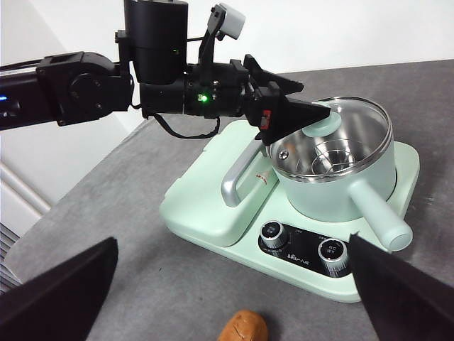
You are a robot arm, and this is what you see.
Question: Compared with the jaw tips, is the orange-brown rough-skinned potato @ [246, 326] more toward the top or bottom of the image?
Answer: The orange-brown rough-skinned potato @ [246, 326] is closer to the bottom edge than the jaw tips.

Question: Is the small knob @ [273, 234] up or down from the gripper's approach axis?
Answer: In the gripper's own frame, the vertical direction toward the small knob @ [273, 234] is down.

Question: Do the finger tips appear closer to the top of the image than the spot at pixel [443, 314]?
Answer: Yes.

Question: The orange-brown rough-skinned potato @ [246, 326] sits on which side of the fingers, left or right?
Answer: Right, as far as I can tell.

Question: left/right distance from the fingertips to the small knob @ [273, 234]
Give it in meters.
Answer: Should be 0.054m right.

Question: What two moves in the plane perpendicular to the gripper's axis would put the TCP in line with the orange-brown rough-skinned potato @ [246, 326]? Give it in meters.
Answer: It's 0.016m right and 0.238m down in the gripper's frame.

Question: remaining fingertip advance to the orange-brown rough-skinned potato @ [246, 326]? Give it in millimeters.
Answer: I'd say 183mm.

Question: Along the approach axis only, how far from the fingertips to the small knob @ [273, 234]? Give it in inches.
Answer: Around 10.3in forward.

